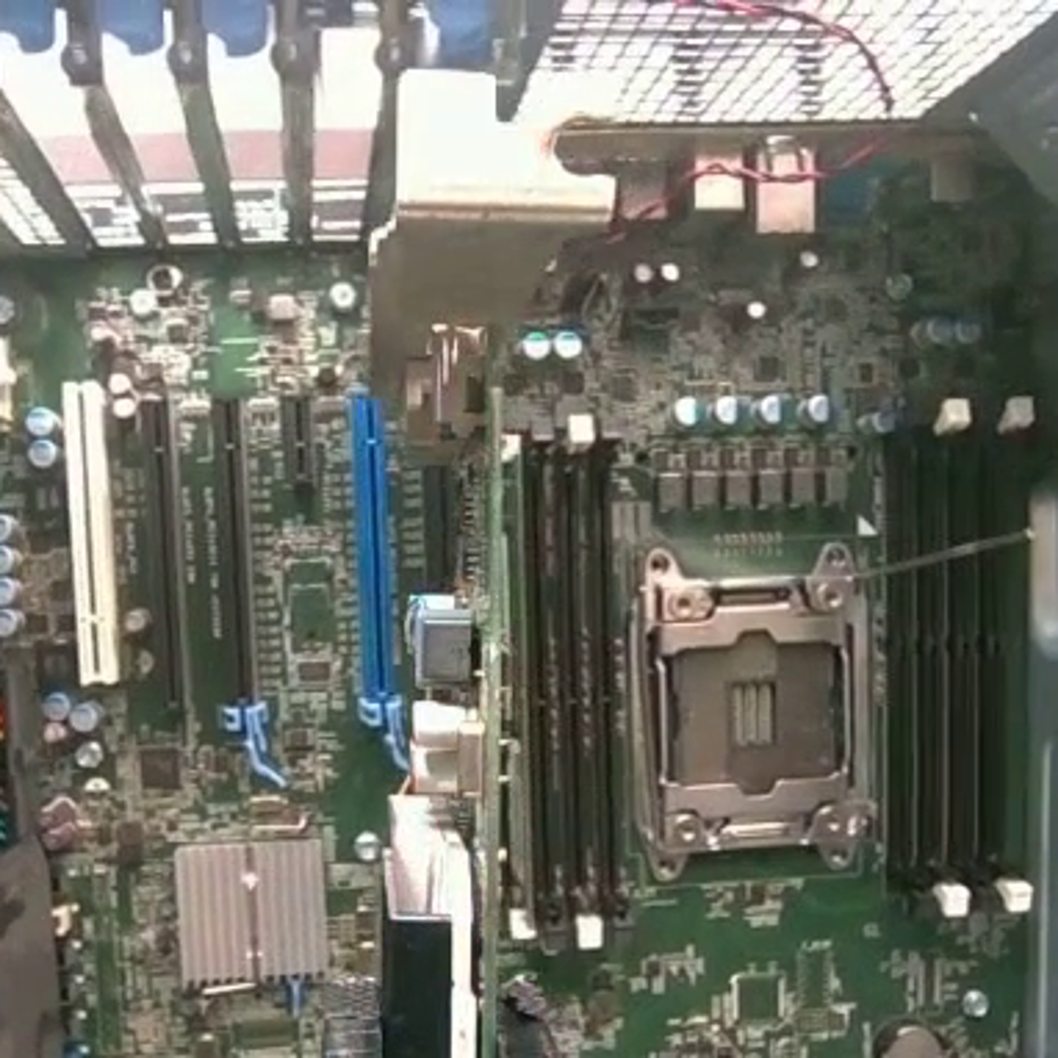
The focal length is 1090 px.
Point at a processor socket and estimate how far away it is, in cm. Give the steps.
Location: (751, 699)
Edge pixels: (748, 580), (755, 846)
Apparent size = √((755 − 748)² + (846 − 580)²) = 266 px
Actual size ≈ 8.2 cm
Depth = focal length × actual size / apparent size = 1090 × 8.2 / 266 = 33.6 cm
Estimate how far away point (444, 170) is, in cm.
11.2
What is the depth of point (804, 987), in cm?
34.8
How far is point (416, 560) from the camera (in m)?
0.328
